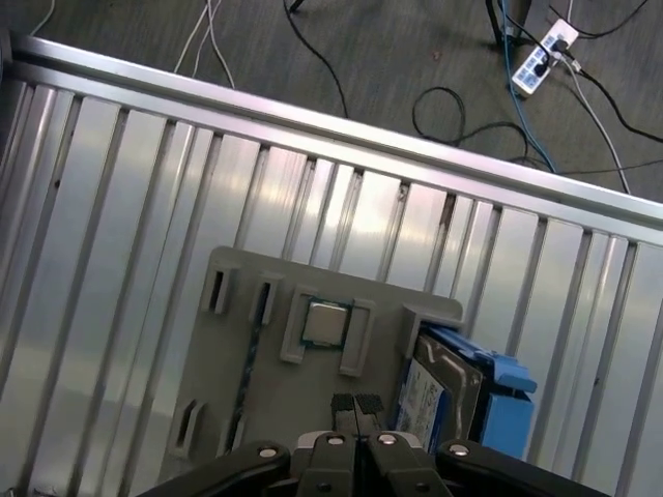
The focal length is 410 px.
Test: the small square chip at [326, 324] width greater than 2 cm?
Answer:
yes
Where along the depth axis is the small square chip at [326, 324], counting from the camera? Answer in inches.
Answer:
12.6 in
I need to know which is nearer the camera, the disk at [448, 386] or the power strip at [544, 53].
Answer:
the disk
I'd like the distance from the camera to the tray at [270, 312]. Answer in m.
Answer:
0.307 m
